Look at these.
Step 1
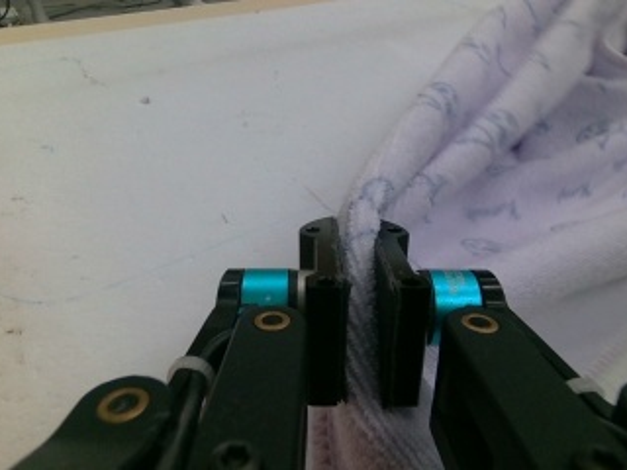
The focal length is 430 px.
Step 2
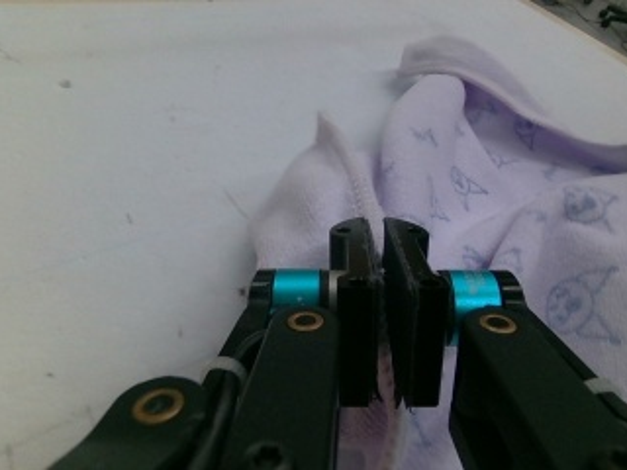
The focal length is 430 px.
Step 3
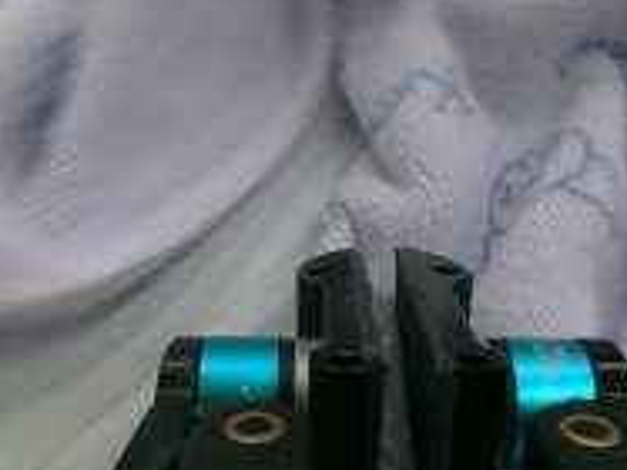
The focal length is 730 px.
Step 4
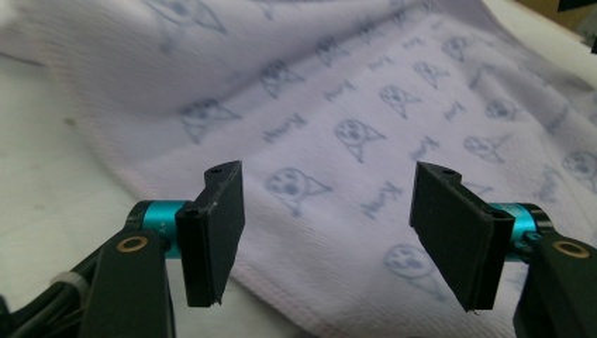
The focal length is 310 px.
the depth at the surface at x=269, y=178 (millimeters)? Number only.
131
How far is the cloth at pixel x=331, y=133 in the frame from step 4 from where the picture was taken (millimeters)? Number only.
169
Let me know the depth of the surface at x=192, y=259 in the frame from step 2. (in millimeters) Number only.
167
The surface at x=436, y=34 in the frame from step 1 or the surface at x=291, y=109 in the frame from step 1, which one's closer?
surface at x=291, y=109 in the frame from step 1
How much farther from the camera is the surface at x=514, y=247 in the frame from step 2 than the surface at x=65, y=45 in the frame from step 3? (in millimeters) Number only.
39
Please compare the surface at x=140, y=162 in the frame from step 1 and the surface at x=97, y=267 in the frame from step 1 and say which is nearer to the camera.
surface at x=97, y=267 in the frame from step 1
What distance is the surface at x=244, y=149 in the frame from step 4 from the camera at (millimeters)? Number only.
142
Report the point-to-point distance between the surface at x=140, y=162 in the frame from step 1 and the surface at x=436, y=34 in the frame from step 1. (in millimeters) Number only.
264
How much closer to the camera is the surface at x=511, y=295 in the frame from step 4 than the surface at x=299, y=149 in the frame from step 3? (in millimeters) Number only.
47
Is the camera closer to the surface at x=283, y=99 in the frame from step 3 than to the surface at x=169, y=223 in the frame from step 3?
No.
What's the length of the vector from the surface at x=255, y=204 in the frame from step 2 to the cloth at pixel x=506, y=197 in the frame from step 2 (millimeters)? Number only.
134
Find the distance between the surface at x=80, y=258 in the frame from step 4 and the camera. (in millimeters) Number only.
104
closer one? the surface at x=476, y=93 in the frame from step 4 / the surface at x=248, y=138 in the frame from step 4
surface at x=248, y=138 in the frame from step 4
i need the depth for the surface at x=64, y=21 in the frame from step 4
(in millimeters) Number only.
100
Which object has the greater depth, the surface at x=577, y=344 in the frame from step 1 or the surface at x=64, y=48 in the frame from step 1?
surface at x=64, y=48 in the frame from step 1
